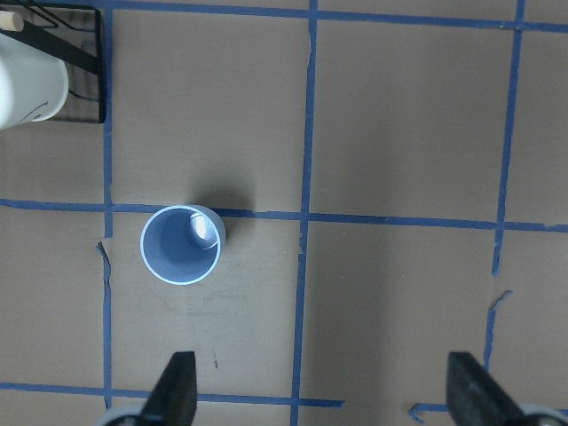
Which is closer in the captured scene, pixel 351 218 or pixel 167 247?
pixel 167 247

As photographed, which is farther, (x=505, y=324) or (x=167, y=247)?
(x=505, y=324)

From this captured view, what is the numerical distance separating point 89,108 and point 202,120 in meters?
0.135

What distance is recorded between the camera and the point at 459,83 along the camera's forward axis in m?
0.492

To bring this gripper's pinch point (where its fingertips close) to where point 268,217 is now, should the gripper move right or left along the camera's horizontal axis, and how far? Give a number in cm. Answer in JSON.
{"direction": "left", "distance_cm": 3.5}

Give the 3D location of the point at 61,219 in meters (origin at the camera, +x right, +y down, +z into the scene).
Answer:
(-0.277, 0.006, 0.506)

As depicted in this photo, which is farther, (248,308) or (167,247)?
(248,308)

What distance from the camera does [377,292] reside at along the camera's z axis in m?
0.515

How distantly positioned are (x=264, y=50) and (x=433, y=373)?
0.453m

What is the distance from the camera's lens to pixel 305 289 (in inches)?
20.26

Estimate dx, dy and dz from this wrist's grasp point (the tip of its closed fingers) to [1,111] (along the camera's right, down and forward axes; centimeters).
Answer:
(-25.0, -14.4, 18.1)

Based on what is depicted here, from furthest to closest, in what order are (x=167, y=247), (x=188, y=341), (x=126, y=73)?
(x=188, y=341) → (x=126, y=73) → (x=167, y=247)

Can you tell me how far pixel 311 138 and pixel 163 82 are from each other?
188mm

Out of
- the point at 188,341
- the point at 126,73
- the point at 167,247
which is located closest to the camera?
the point at 167,247

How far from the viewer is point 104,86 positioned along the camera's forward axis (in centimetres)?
48.9

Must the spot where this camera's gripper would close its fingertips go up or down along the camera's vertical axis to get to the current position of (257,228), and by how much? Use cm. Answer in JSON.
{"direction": "up", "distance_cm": 4.0}

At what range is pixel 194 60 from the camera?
19.23 inches

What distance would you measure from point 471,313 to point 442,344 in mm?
54

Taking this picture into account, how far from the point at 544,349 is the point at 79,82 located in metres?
0.659

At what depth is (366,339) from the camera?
1.707ft

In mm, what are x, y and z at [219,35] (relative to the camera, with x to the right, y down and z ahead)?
(-79, -211, 486)

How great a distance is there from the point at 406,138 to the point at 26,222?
0.476 metres

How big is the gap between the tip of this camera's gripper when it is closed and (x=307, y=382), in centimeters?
39.7

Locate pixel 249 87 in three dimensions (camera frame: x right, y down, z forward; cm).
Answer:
(-4.4, -15.2, 49.2)

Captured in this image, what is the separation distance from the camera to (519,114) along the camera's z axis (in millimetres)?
495

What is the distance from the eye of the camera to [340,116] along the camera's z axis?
0.495m

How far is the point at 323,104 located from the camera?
1.620ft
